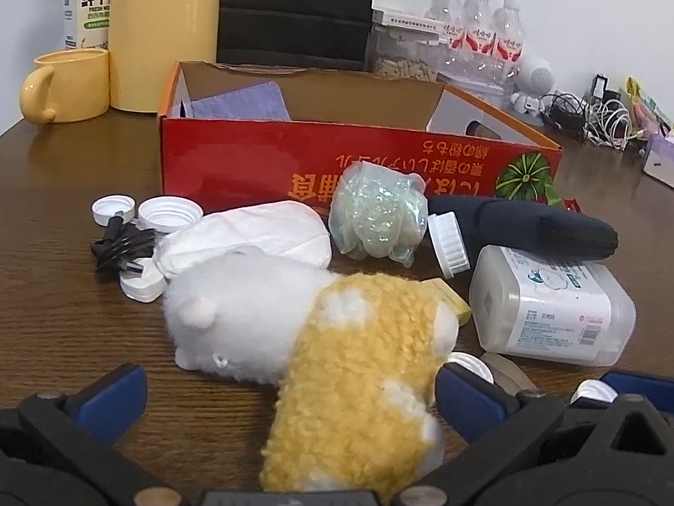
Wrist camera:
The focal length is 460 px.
Query: Advising a photographer using on-camera flash on two matching objects: which risks being underexposed, the iridescent wrapped ball or the yellow-and-white plush toy?
Result: The iridescent wrapped ball
Query: Scanning this photo from top to bottom, which of the yellow-and-white plush toy or the iridescent wrapped ball do you reach last?
Result: The yellow-and-white plush toy
Query: If someone wrongly assumed the iridescent wrapped ball and the yellow-and-white plush toy were equally far from the camera, would they overestimate or underestimate how big the yellow-and-white plush toy is compared with the iridescent wrapped ball?
Result: Overestimate
Query: Is the horizontal gap from the dark oblong case near x=538, y=226 to the left edge bigger than half the image width?
Result: Yes
